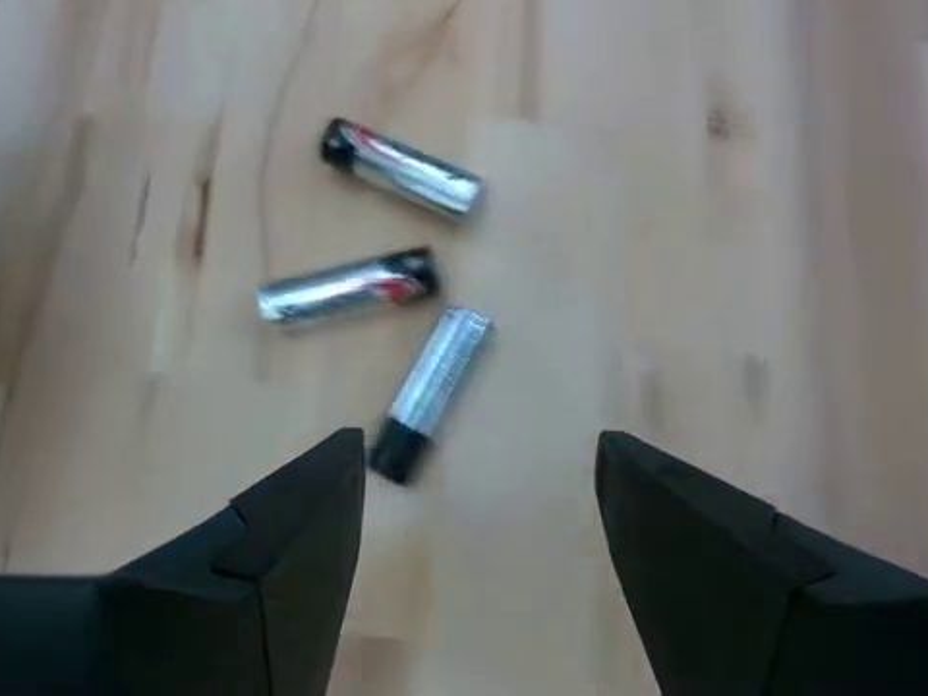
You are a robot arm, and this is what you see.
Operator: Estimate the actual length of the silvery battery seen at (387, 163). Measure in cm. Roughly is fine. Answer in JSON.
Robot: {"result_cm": 5}
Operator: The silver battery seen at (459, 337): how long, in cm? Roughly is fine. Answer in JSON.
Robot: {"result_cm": 4}
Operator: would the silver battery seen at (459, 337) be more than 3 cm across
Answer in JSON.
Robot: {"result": false}
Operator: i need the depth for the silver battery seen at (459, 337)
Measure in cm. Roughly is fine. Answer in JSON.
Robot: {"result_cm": 17}
